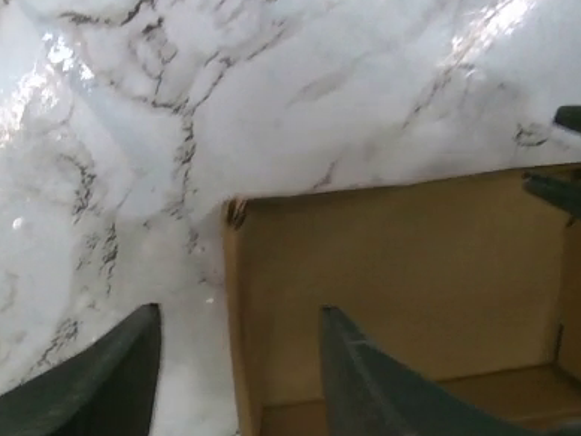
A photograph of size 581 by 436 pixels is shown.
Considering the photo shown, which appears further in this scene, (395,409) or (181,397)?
(181,397)

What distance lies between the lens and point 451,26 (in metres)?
0.19

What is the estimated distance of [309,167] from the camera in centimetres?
19.5

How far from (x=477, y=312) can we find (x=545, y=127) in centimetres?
7.0

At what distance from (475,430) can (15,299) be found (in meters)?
0.16

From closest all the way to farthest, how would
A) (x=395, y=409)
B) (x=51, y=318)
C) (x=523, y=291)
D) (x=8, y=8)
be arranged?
1. (x=395, y=409)
2. (x=8, y=8)
3. (x=51, y=318)
4. (x=523, y=291)

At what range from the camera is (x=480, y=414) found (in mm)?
79

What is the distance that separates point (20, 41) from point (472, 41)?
141 millimetres

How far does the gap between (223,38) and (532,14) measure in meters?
0.10

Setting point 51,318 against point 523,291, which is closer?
point 51,318

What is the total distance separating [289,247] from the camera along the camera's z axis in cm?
19.8

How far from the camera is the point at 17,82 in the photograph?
170 mm

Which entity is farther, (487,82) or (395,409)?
(487,82)

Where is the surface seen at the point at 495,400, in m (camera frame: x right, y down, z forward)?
(0.074, 0.066, 0.212)

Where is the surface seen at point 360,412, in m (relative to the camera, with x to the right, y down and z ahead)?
(0.010, 0.029, 0.087)

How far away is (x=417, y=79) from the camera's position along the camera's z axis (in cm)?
19.6

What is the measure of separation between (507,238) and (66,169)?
0.15 metres

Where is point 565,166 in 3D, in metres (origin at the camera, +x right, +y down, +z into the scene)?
(0.099, -0.018, 0.215)

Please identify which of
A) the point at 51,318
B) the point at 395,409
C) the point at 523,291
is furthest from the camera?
the point at 523,291

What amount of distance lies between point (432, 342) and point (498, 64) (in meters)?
0.10

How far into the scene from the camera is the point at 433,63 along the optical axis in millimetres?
195

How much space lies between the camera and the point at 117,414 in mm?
101

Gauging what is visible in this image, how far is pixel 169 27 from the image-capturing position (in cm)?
17.5
